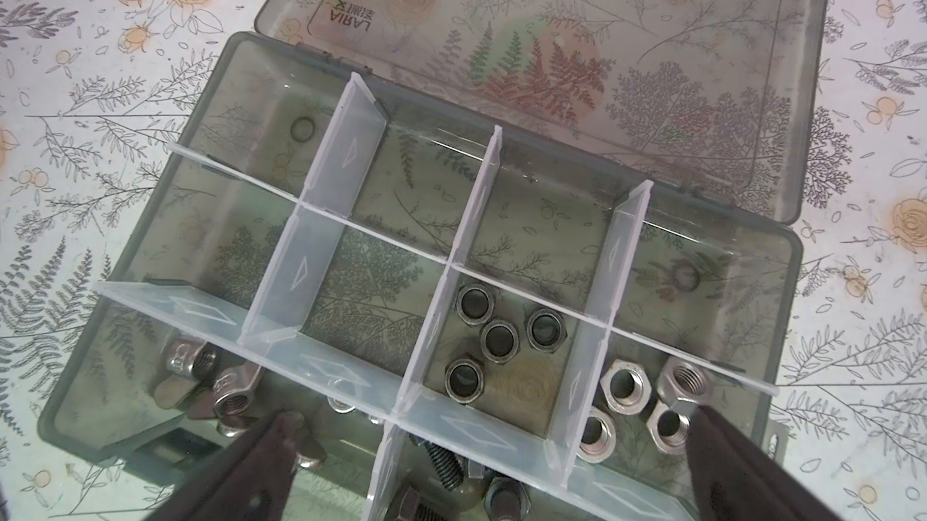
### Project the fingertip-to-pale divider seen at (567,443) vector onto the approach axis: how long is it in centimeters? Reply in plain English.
It's 4.9 centimetres.

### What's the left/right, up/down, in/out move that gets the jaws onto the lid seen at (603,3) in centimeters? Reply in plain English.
I'd say 7.1 centimetres to the right, 8.0 centimetres up and 22.8 centimetres forward.

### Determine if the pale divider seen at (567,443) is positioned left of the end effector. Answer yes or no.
No

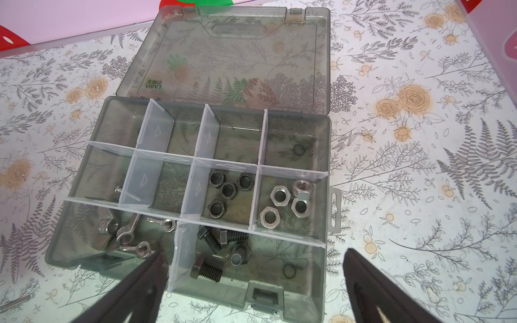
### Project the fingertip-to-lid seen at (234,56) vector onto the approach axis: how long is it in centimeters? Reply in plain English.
It's 28.4 centimetres.

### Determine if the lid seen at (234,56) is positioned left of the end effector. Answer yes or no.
Yes

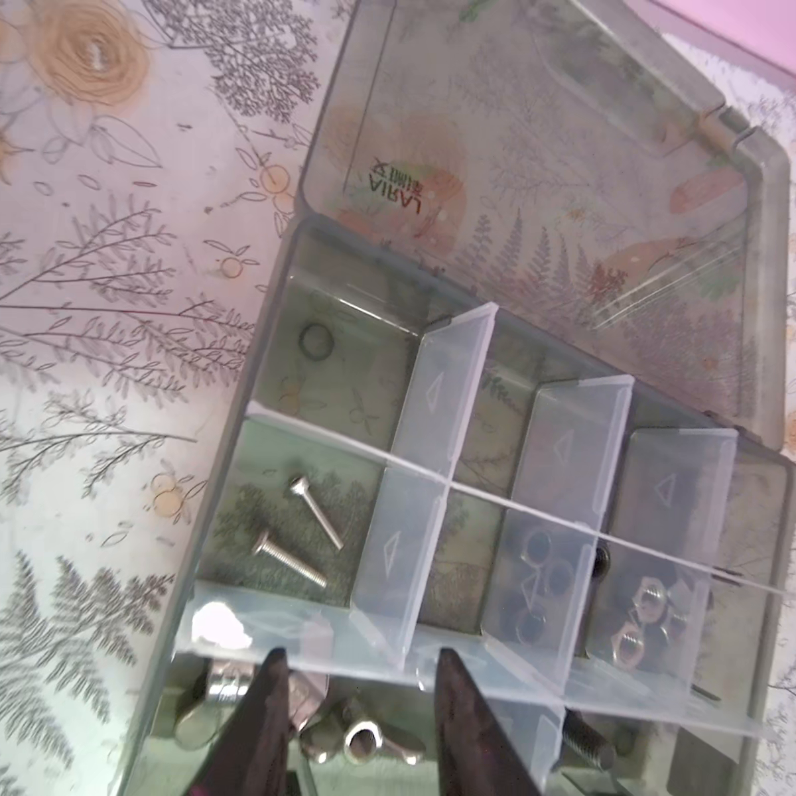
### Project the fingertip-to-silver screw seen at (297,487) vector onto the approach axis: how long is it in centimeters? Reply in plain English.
It's 9.3 centimetres.

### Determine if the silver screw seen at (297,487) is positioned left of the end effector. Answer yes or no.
Yes

